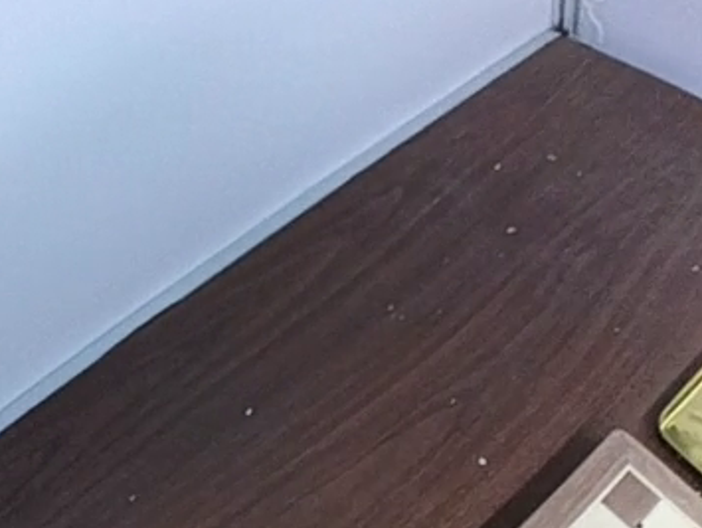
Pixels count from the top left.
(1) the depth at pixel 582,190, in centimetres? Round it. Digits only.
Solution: 62
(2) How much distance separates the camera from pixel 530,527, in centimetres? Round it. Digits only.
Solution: 39
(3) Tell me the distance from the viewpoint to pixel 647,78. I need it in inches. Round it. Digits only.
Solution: 29
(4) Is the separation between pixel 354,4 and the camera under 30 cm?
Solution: no
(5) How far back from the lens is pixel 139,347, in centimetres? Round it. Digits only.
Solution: 55
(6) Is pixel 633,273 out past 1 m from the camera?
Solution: no
